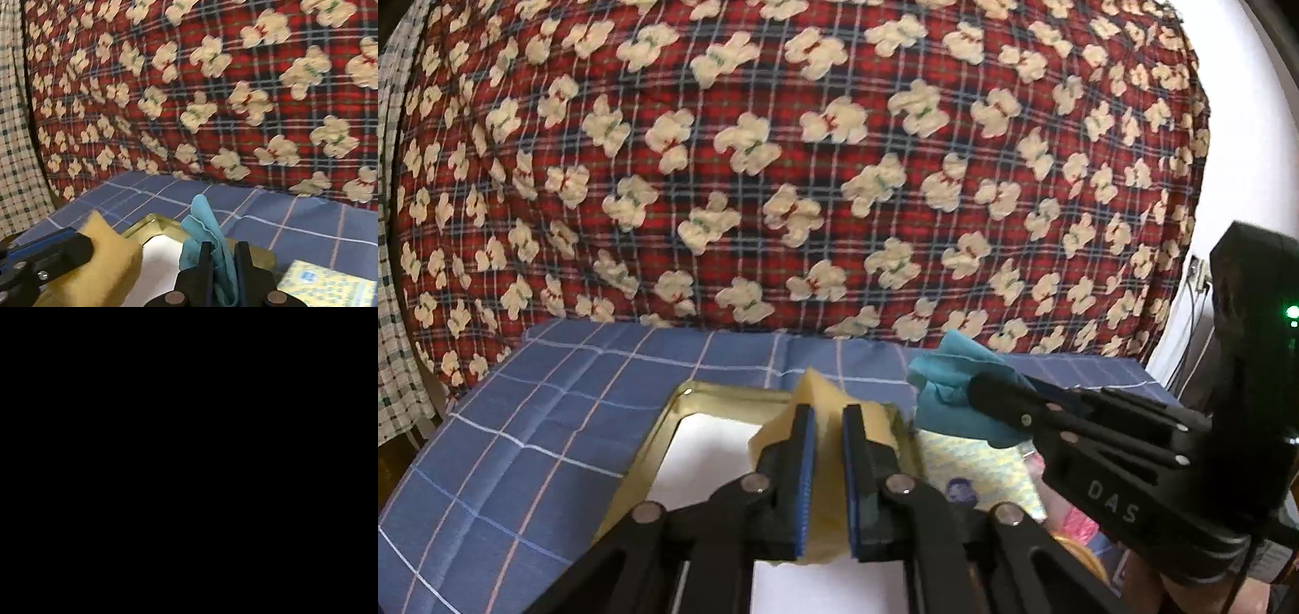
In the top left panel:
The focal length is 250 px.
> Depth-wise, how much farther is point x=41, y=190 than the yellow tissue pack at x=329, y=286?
Depth difference is 70.9 centimetres.
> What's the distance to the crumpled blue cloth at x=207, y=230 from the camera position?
Maybe 11.7 centimetres.
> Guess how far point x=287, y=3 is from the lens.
Depth: 29.2 centimetres.
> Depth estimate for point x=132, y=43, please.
47.4 centimetres or so.
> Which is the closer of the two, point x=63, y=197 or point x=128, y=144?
Point x=128, y=144, I think.
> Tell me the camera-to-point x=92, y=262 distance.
Roughly 12.8 centimetres from the viewpoint.
